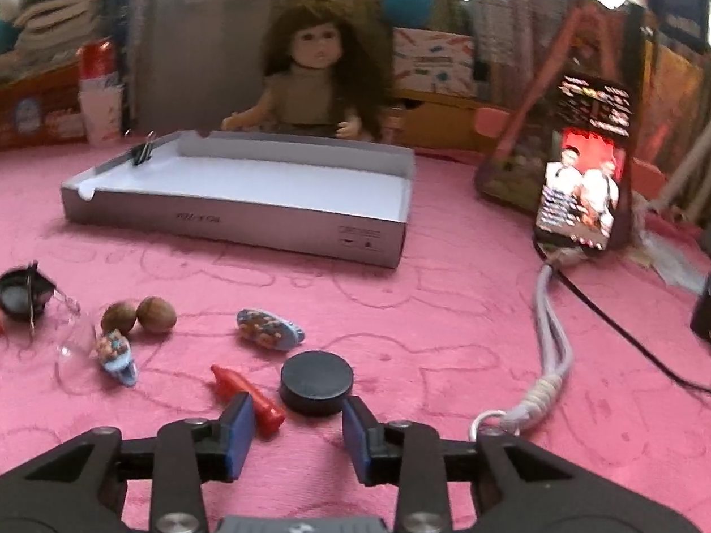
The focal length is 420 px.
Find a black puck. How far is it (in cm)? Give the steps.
Location: (316, 383)
Opposite edges: (280, 374), (350, 393)
Size in pixels = √((350 - 280)² + (393 - 374)²) = 73 px
Actual size ≈ 3.3 cm
Depth = focal length × actual size / size in pixels = 420 × 3.3 / 73 = 19.0 cm
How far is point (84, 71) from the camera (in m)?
0.526
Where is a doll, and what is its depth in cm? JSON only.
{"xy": [313, 77], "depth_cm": 49.9}
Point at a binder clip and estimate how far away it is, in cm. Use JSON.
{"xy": [144, 155], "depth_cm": 44.7}
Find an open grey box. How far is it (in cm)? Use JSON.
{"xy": [223, 219], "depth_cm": 30.5}
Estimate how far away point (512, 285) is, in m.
0.282
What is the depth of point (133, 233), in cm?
32.5
